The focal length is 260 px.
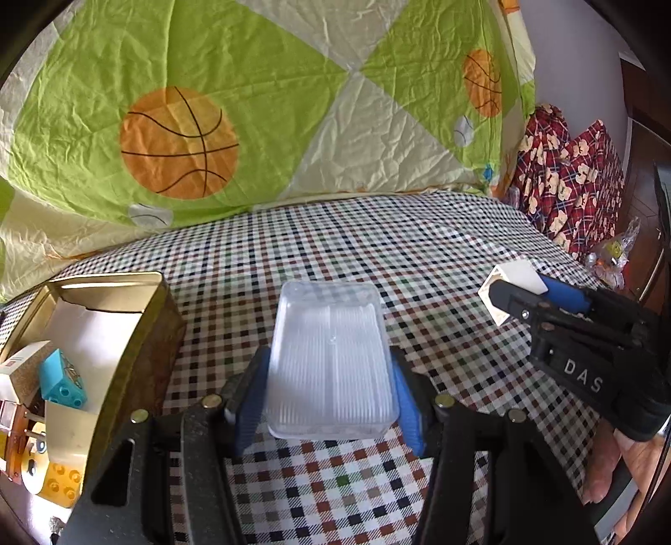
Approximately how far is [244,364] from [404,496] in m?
0.14

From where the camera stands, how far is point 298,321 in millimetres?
118

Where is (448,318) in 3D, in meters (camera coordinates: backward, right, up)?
(-0.204, 0.104, -0.028)

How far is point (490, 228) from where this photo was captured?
35.3cm

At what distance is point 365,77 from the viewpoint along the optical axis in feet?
0.89

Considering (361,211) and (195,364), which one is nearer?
(195,364)

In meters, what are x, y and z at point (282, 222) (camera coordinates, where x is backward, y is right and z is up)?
(-0.339, -0.062, 0.087)

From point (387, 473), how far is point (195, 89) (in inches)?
15.55

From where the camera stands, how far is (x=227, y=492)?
0.04 metres

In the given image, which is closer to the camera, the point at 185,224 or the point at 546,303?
the point at 546,303

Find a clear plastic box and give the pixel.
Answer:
[329, 361]

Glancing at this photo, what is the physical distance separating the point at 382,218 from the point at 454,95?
0.29 metres

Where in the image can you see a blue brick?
(63,380)

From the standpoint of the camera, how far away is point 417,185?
0.42 metres

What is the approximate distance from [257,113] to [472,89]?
1.331 ft

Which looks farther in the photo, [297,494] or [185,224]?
[185,224]

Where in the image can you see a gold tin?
[139, 319]

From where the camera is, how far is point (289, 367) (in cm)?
10.1

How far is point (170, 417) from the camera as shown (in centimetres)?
6.8

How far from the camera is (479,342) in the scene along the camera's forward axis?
18.2cm
